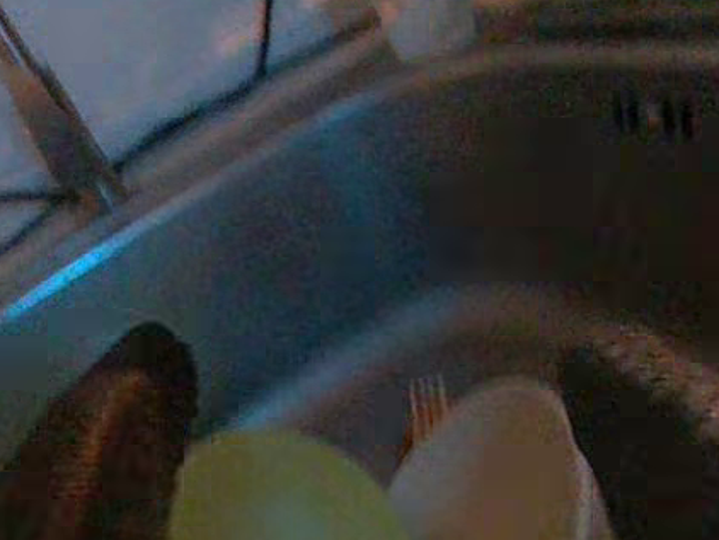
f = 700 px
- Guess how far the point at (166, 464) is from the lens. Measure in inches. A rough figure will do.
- ~3in
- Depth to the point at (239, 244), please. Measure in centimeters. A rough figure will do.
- ~42cm
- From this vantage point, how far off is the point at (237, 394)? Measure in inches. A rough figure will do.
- ~17in
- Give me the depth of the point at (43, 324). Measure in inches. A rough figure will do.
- ~15in
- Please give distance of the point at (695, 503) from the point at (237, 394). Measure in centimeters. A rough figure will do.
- ~39cm
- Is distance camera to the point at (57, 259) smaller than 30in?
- yep
